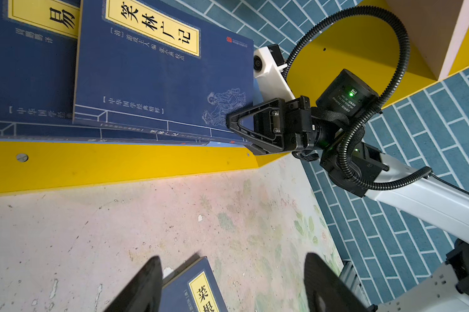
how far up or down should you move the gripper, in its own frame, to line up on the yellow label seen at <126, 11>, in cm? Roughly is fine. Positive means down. -10
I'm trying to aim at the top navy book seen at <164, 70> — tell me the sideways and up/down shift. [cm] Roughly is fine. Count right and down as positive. [-6, -5]
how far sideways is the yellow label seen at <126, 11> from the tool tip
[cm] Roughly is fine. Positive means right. -9
